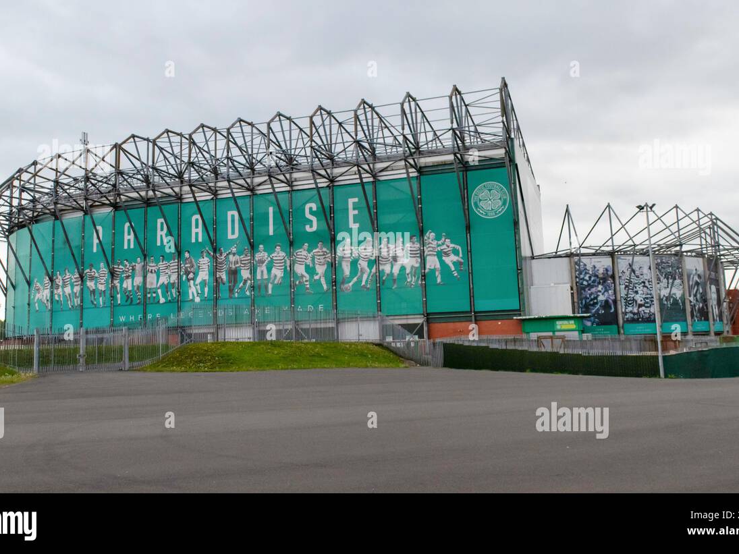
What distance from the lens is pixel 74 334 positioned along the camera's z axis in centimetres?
3218

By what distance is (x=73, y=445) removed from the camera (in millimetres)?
10003

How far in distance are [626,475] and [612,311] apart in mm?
46713

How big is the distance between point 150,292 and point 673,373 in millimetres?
43536

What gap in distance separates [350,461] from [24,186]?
58900mm

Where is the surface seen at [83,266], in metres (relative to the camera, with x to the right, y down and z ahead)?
(-26.72, -1.01, 60.28)

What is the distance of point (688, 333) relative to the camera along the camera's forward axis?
5198cm

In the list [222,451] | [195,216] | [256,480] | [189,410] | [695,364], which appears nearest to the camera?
[256,480]

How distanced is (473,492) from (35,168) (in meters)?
61.7

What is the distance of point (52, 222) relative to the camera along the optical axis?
63369mm

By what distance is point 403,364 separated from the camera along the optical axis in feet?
104

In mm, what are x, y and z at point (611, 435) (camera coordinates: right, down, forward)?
(3753, 2463, 9978)

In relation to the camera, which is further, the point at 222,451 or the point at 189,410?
the point at 189,410

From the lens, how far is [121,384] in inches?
885

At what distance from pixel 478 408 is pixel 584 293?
39992 millimetres

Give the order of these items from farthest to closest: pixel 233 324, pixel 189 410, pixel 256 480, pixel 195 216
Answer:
pixel 195 216, pixel 233 324, pixel 189 410, pixel 256 480

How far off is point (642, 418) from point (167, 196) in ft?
171

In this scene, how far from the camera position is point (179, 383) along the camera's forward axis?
22.1 meters

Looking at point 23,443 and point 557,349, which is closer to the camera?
point 23,443

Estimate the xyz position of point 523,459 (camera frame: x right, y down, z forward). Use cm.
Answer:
(195, 232, 815)

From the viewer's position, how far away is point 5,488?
7.05 metres

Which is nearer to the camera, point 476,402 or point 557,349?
point 476,402

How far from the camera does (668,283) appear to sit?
5308 centimetres
